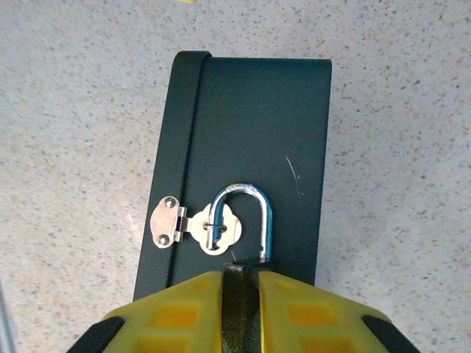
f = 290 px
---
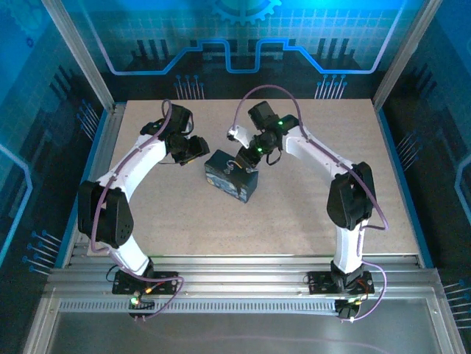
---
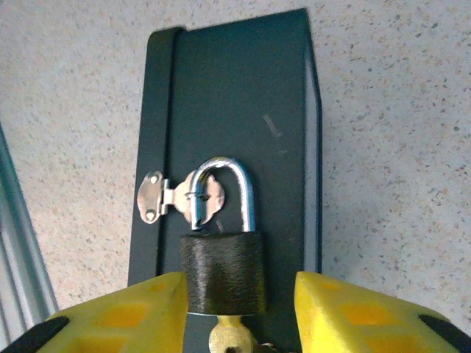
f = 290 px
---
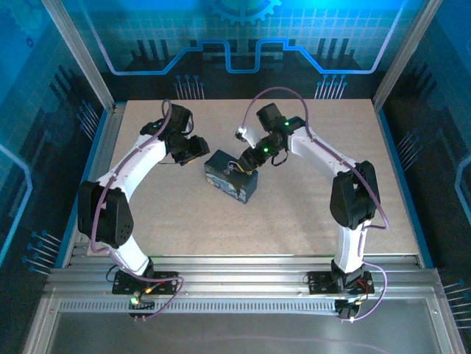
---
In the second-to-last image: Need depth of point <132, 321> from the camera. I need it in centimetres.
7.1 cm
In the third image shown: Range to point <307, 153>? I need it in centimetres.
11.3 cm
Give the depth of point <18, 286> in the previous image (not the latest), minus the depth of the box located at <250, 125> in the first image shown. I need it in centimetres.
20.5 cm
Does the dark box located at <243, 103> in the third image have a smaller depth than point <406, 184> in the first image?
yes
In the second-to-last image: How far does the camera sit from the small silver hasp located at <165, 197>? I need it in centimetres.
12.2 cm
